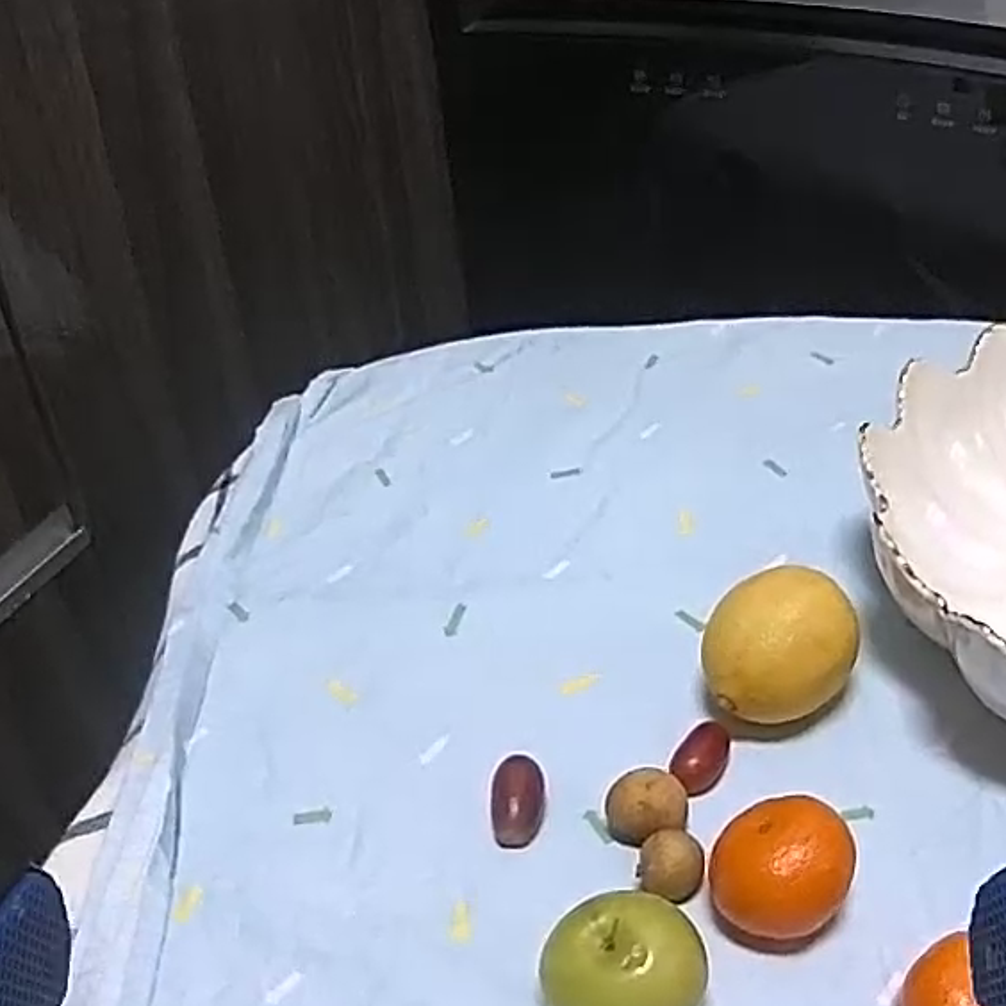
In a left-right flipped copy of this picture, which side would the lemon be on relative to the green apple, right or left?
left
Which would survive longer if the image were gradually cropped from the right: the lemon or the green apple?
the green apple
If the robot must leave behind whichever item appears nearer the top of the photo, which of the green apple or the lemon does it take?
the green apple
